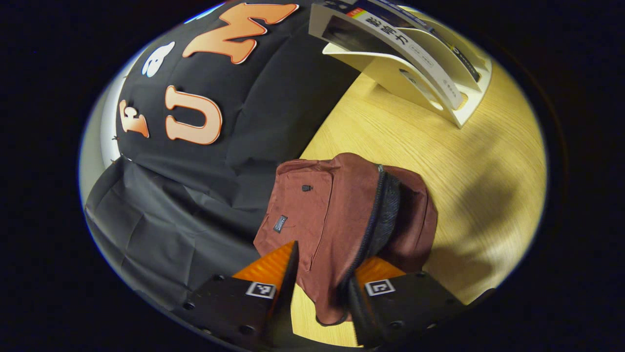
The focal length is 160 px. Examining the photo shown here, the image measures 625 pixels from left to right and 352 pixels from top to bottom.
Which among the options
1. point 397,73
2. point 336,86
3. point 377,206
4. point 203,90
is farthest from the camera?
point 336,86

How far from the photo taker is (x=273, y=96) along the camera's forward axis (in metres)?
0.478

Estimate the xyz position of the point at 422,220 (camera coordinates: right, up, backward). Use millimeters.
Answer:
(120, -50, -132)

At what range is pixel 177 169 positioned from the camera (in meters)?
0.637

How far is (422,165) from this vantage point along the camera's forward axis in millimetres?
193

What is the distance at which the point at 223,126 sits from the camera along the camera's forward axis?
0.541 meters

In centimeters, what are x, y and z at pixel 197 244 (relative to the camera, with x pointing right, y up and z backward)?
(-55.5, -36.5, -55.6)

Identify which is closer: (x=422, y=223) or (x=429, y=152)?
(x=422, y=223)

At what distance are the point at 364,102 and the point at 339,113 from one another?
13.8 centimetres

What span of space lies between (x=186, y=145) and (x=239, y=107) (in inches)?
14.23

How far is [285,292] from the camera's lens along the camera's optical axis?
0.069 metres

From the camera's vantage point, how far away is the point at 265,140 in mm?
627

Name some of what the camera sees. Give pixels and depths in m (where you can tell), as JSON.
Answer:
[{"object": "maroon schoolbag", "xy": [337, 215]}, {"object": "pale wood table", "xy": [439, 161], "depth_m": 0.167}]

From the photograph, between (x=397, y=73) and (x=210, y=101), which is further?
(x=210, y=101)

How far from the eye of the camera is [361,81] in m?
0.438

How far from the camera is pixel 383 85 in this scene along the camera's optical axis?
0.853 ft

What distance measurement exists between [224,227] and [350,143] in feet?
2.339

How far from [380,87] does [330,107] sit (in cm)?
27.6
